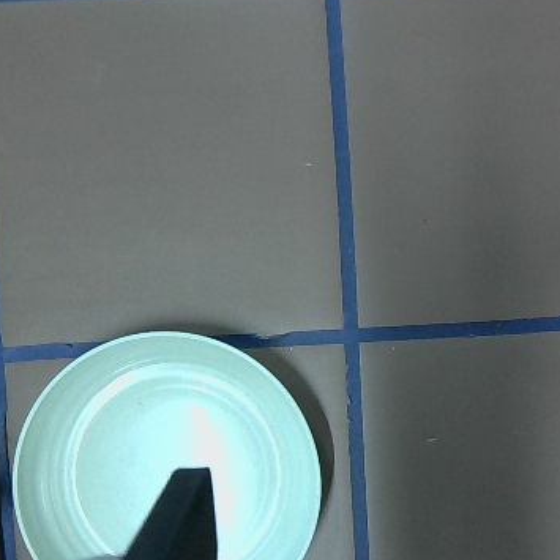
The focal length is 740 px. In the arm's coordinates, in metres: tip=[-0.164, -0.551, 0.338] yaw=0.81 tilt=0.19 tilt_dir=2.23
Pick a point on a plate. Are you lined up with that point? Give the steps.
Plate: pixel (153, 403)
Spot straight below the gripper: (396, 354)
Gap right in the image: about -0.162 m
Gap up in the image: about -0.030 m
Image right, in the arm's axes = (cos(yaw), sin(yaw)) = (cos(0.81), sin(0.81)) = (0.689, 0.724)
Image up, in the arm's axes = (-sin(yaw), cos(yaw)) = (-0.724, 0.689)
Move = gap right * image right + gap up * image up = -0.162 * (0.689, 0.724) + (-0.030) * (-0.724, 0.689) = (-0.090, -0.138) m
New position = tip + move = (-0.164, -0.551) + (-0.090, -0.138) = (-0.254, -0.689) m
Length of the move = sqrt((-0.090)^2 + (-0.138)^2) = 0.165 m
Lined up (within 0.02 m)? 0.165 >= 0.02, so no
